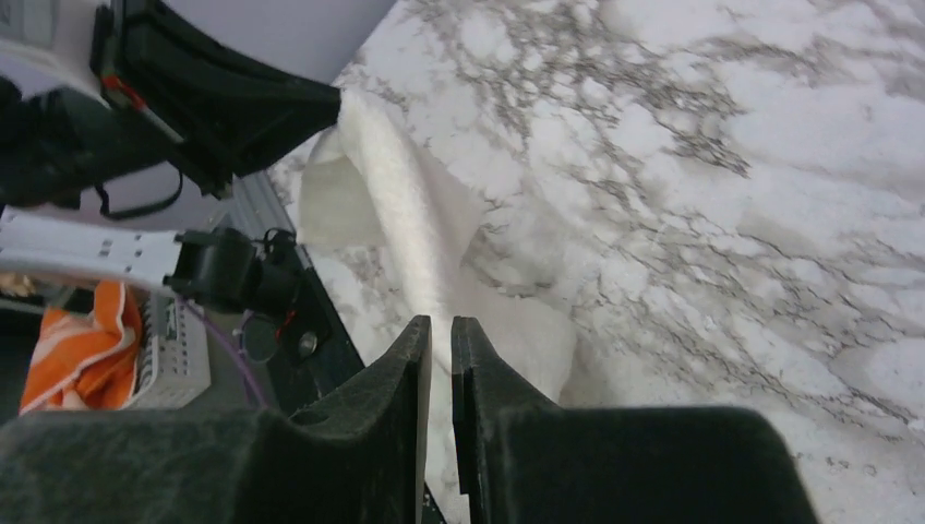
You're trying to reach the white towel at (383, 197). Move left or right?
Looks like left.
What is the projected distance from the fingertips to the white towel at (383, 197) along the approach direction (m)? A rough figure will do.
0.13 meters along the approach axis.
